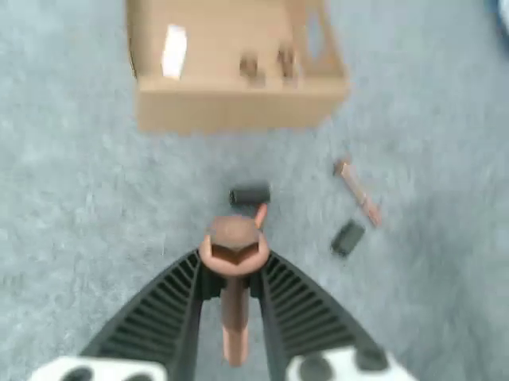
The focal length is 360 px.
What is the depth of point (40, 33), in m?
0.339
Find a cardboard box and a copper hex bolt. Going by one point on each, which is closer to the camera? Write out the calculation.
Cardboard box: at (211, 99), depth: about 29.9 cm
Copper hex bolt: at (343, 166), depth: about 36.2 cm
Compare the depths: 29.9 < 36.2
Answer: cardboard box
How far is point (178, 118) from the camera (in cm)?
31.8
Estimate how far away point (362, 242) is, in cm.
35.4
